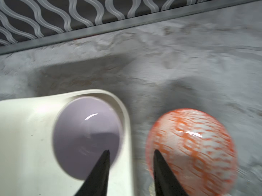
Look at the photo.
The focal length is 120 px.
How distant is the lilac bowl located at (x=86, y=132) from the gripper fingertips?
(1) 24.7 centimetres
(2) 8.1 centimetres
(3) 14.1 centimetres
3
